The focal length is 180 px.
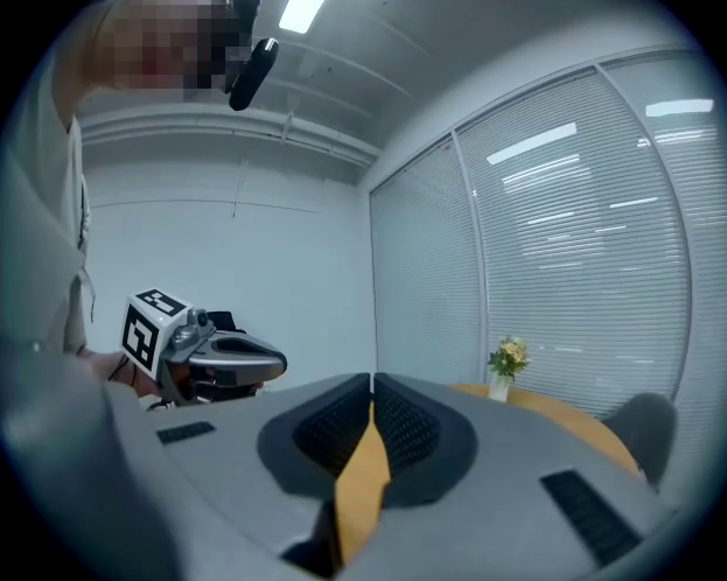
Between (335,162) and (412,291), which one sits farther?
(335,162)

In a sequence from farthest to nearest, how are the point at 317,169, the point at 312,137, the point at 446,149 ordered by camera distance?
1. the point at 317,169
2. the point at 312,137
3. the point at 446,149

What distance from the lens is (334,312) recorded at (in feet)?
5.806

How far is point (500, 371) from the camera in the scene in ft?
1.602

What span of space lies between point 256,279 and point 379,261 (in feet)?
3.846

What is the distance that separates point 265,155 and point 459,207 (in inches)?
78.57

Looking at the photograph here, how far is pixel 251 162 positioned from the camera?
1433 mm

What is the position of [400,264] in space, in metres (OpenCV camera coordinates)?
(0.319, -0.225, 1.472)

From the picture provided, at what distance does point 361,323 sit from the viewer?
6.141 feet

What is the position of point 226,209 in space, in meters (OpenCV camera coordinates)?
(-1.281, -0.748, 1.333)

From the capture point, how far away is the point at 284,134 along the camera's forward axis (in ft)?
3.970

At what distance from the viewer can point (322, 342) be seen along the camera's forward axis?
1.692 meters

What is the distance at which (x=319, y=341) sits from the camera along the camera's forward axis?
1678mm

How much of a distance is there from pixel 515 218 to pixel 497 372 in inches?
30.55

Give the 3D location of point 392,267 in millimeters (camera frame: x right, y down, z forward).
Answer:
(263, -205, 1560)

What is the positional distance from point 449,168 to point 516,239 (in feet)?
2.257

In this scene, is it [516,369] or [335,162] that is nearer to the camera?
[516,369]

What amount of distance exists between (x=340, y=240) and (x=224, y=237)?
113.5cm

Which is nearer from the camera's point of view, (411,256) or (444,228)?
(444,228)

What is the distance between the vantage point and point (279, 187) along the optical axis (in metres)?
1.586

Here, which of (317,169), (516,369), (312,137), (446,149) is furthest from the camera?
(317,169)

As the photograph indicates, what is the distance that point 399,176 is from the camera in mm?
1428

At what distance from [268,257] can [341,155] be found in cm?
128.9
